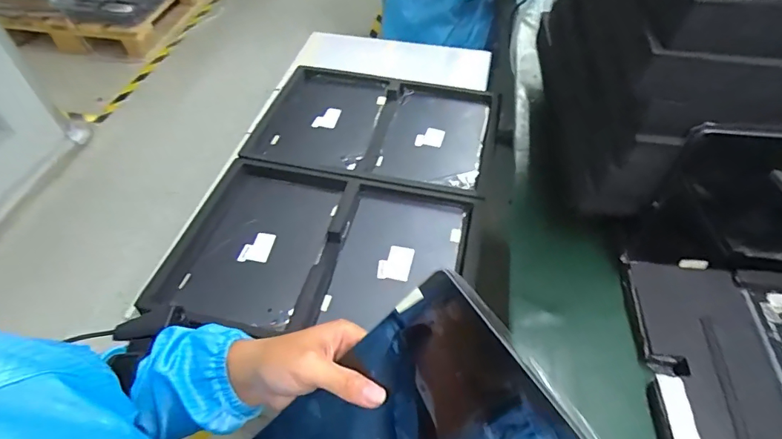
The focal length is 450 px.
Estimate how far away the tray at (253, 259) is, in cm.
66.5
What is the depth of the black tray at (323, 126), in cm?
84.8
